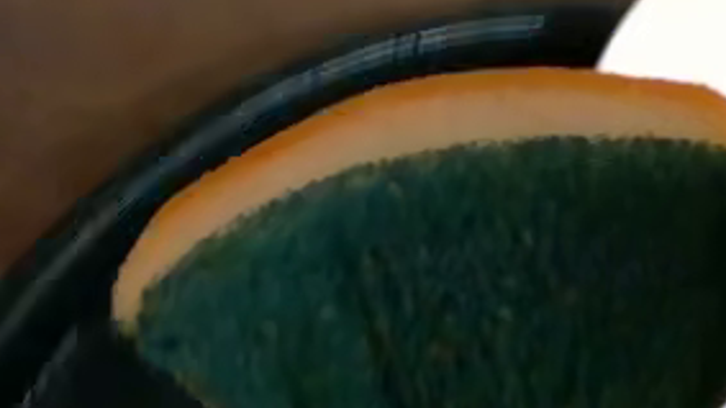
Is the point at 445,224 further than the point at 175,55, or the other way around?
the point at 175,55

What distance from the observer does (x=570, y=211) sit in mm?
64

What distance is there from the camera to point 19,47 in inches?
9.79

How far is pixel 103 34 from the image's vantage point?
0.828 feet

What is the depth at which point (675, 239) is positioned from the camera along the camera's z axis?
0.065m

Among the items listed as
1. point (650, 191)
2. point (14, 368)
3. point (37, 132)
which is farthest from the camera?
point (37, 132)

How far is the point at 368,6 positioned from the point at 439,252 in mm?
208

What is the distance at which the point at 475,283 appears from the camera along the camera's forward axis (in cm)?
6.6

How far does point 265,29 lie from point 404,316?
0.660 feet

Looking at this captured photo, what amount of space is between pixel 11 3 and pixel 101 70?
32 millimetres

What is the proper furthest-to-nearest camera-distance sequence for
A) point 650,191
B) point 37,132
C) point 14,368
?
point 37,132 > point 14,368 > point 650,191

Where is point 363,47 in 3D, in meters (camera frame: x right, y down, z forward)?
(0.001, -0.042, 0.228)

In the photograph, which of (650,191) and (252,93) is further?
(252,93)

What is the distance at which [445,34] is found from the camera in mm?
234

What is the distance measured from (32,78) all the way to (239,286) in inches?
7.73

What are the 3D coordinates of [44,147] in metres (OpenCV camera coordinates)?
(-0.081, -0.015, 0.238)

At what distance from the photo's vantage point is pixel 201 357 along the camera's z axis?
2.86 inches

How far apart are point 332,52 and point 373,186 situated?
0.167 m

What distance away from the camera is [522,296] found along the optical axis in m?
0.066

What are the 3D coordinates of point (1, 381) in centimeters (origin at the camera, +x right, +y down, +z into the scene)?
(-7.8, 3.9, 20.2)

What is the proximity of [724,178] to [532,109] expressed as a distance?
0.017 metres

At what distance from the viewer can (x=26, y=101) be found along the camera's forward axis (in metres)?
0.243
